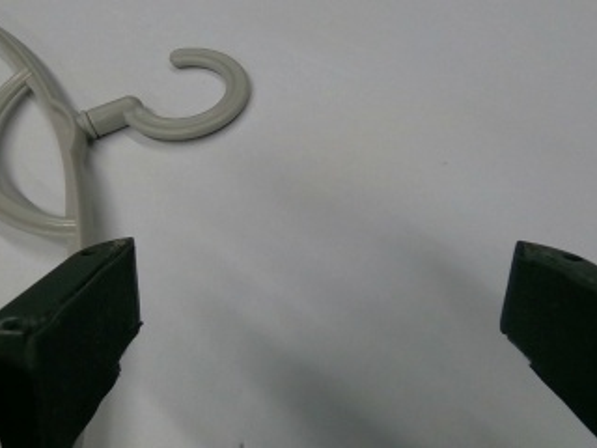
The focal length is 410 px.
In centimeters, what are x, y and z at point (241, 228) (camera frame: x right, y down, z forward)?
(-2.3, 0.2, 16.2)

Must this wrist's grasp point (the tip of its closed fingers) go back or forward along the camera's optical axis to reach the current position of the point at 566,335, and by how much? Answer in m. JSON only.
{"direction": "back", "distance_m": 0.035}

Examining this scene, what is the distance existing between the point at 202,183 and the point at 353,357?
3.73 inches

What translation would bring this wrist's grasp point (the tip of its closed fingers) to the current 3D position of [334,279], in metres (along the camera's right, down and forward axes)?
(0.010, 0.014, 0.037)

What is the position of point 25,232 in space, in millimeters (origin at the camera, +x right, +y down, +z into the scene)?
(-115, 4, 165)

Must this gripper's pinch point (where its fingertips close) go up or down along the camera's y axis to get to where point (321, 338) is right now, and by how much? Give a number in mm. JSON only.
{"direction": "down", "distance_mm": 33}

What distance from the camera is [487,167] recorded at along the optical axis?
174 mm

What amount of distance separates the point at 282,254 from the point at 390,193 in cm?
5.2

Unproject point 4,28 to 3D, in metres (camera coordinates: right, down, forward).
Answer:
(-0.184, -0.122, 0.243)

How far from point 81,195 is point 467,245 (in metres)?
0.156

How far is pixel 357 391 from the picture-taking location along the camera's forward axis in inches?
5.09

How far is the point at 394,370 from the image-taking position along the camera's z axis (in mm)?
133

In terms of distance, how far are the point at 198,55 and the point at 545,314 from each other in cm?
19.9

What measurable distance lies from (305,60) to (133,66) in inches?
3.70

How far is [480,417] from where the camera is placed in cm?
12.4

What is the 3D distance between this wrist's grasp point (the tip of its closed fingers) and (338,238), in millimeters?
48

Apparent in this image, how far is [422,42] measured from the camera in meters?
0.218

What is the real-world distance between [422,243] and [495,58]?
118 millimetres

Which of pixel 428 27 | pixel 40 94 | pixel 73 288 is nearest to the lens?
pixel 73 288

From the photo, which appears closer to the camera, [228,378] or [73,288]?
[73,288]

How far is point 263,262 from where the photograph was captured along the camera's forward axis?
154 mm

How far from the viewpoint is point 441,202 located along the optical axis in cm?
16.5

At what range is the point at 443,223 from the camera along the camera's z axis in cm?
16.1

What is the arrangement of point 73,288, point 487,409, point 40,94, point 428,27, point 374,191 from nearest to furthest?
point 73,288
point 487,409
point 374,191
point 40,94
point 428,27

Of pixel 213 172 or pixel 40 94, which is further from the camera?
pixel 40 94

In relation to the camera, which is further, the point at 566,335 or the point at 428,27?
the point at 428,27

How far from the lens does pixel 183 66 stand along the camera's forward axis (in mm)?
214
